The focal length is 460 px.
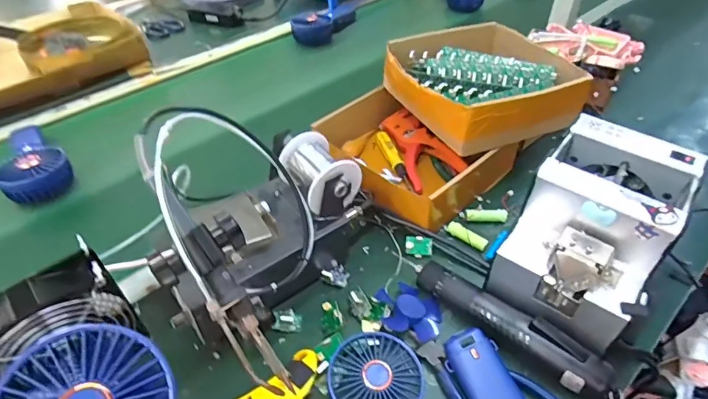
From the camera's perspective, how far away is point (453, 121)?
0.537 meters

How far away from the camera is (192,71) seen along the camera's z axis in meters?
0.898

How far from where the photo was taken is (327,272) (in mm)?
505

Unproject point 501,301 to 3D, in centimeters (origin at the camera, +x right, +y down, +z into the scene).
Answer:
(14.7, 10.2, 45.9)

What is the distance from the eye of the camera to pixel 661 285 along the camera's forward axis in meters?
0.506

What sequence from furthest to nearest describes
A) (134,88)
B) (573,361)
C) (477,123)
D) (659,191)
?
1. (134,88)
2. (477,123)
3. (659,191)
4. (573,361)

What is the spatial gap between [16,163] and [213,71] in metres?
0.412

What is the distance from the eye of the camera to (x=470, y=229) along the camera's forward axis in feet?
1.818

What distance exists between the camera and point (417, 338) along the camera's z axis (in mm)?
457

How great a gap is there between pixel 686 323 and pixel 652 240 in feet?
1.787

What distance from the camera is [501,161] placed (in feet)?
2.094

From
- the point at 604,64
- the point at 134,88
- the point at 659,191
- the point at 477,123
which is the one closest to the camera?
the point at 659,191

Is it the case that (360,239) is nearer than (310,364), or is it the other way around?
(310,364)

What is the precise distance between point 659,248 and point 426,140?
32.5 centimetres

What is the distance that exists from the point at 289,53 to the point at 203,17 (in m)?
0.211

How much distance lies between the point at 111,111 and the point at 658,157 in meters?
0.822

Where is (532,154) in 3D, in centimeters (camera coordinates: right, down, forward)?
(25.6, -6.4, 65.7)

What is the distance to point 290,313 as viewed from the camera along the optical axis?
0.479 meters

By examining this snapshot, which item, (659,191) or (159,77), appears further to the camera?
(159,77)

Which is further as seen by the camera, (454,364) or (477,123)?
(477,123)

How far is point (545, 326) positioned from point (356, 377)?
181mm

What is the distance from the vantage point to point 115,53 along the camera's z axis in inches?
32.25

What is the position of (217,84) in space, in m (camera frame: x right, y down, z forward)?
(-0.278, -0.234, 0.937)
